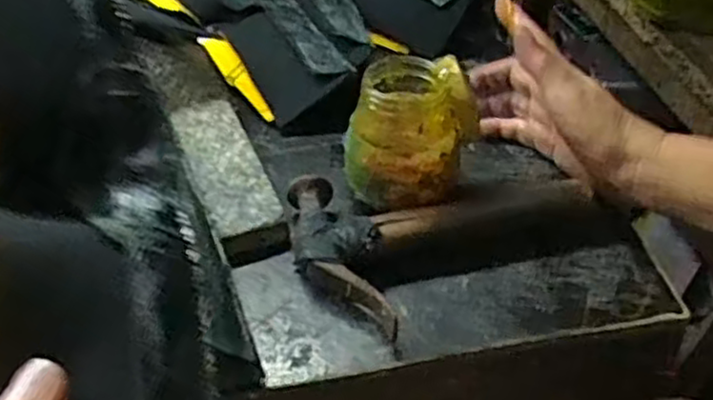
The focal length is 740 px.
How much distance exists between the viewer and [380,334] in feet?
1.34

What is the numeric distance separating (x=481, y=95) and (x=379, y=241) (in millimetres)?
162

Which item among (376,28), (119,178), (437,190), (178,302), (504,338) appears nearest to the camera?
(178,302)

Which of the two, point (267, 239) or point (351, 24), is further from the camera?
point (351, 24)

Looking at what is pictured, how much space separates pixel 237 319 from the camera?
0.39 m

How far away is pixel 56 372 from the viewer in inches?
8.67

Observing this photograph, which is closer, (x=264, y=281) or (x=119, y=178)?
(x=119, y=178)

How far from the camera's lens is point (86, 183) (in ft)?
0.90

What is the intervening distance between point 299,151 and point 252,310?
146 millimetres

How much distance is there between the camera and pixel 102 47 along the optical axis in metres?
0.29

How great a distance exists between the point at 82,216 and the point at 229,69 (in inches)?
13.30

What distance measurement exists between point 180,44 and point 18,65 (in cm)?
33.9

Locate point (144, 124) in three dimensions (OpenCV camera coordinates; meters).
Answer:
(-0.085, -0.030, 0.291)

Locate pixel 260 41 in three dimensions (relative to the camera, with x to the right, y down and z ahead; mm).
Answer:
(-76, -125, 573)

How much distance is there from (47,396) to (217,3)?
472 millimetres

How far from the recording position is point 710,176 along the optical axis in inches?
16.55

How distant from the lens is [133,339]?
0.762 ft

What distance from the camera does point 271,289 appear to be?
435 mm

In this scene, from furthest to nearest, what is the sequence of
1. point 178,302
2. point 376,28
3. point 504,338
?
point 376,28, point 504,338, point 178,302

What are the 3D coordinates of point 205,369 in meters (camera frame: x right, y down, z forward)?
(-0.050, 0.055, 0.242)

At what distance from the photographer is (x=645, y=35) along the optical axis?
1.19 metres

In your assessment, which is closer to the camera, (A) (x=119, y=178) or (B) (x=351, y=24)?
(A) (x=119, y=178)

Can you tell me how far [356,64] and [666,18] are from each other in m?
0.76
